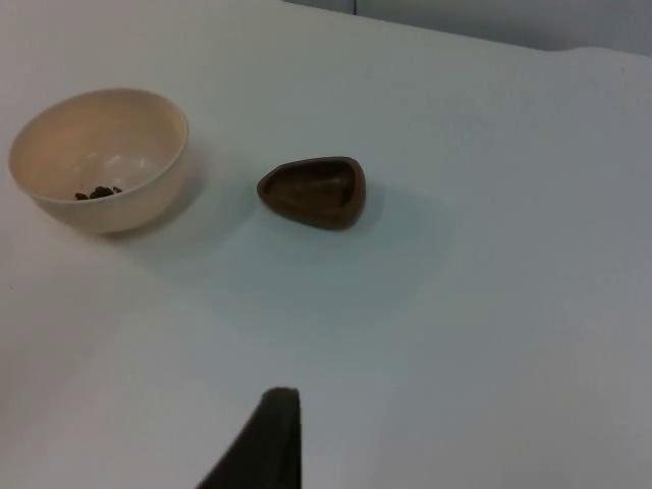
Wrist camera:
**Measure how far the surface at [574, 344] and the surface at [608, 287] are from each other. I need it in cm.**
6.4 cm.

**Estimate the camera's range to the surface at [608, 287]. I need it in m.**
0.480 m.

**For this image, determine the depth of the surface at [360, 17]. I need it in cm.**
76.4 cm.

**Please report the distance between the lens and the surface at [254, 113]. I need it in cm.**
64.5 cm.

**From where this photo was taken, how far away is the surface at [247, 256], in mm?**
517 mm.

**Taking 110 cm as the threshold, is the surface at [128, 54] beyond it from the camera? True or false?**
False.

